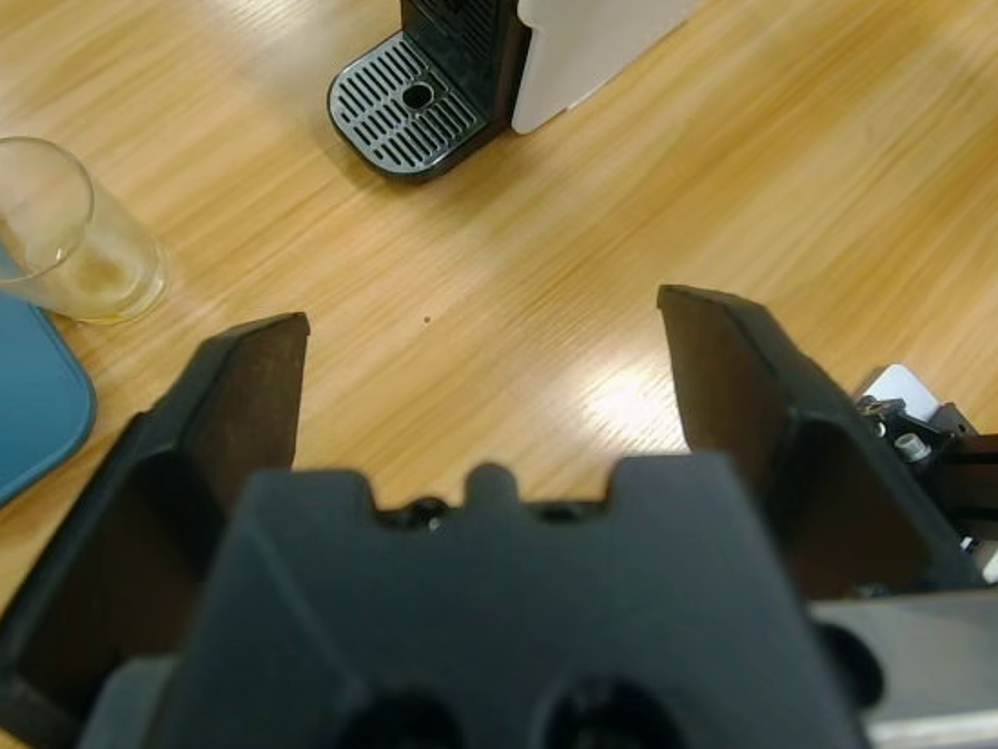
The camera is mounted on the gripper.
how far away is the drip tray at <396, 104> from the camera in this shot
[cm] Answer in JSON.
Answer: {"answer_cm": 33.1}
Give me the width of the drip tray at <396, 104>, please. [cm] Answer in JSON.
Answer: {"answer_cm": 8.7}
